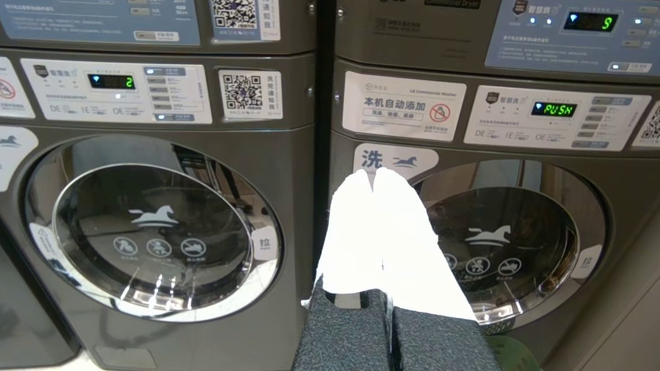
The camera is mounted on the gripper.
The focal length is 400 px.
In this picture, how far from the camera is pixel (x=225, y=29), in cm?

60.8 centimetres

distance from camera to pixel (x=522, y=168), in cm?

71.3 centimetres

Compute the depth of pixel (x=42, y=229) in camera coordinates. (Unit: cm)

85.2 centimetres

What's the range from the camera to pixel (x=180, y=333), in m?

1.064 metres

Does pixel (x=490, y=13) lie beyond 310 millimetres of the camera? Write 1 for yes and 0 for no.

1

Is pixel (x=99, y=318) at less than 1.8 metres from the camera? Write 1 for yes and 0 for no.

1

